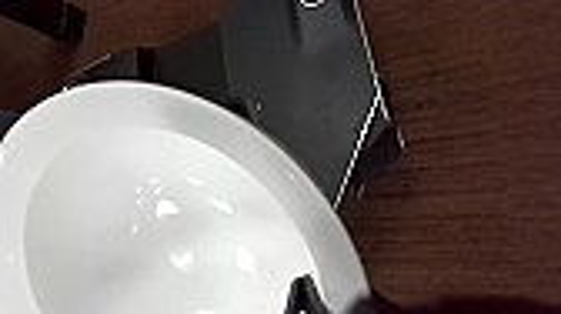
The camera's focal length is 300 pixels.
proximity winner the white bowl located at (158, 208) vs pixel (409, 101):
The white bowl located at (158, 208).
